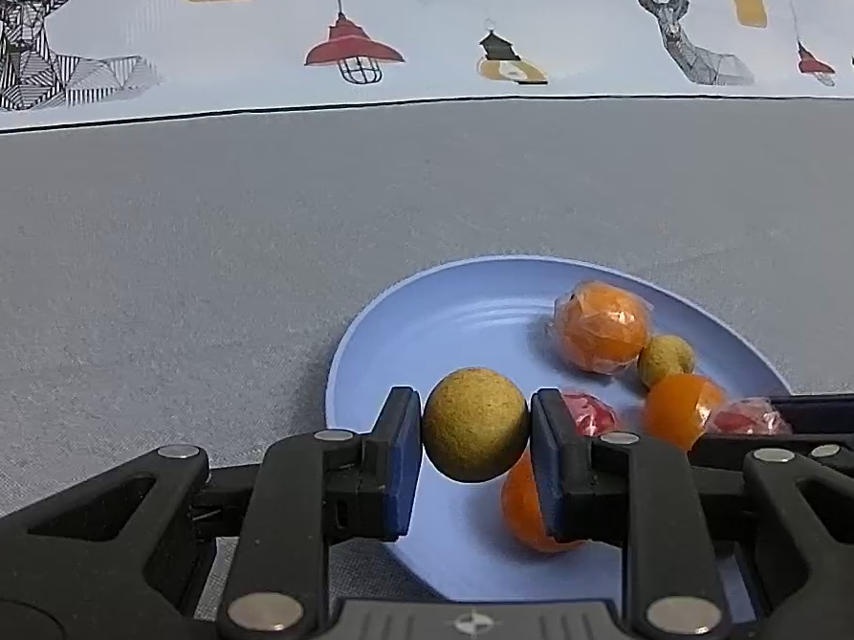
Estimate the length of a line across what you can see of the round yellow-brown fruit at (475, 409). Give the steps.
True size ≈ 2.4 cm
Opposite edges: (475, 367), (475, 482)
Size in the image = 482 - 367 = 115 px
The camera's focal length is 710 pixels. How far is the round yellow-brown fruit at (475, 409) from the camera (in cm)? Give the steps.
Depth = focal length · true size / size in the image = 710 · 2.4 / 115 = 14.8 cm
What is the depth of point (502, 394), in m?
0.145
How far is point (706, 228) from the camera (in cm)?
45.8
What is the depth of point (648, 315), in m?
0.310
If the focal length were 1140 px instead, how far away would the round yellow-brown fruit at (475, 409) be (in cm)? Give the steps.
Depth = focal length · true size / size in the image = 1140 · 2.4 / 115 = 23.8 cm
